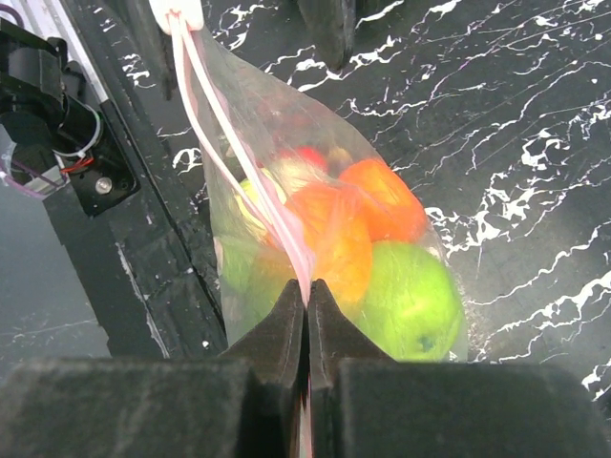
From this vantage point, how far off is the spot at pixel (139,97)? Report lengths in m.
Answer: The spot at pixel (139,97) sits about 0.494m away.
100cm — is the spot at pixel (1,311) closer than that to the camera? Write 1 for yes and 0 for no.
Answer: 1
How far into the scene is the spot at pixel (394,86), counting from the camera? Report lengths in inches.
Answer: Roughly 17.2in.
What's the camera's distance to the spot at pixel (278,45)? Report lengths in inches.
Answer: 18.6in.
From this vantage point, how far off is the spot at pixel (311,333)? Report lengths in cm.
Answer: Looks like 9.4cm.
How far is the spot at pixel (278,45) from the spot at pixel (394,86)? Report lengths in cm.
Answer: Straight line: 14.3cm.
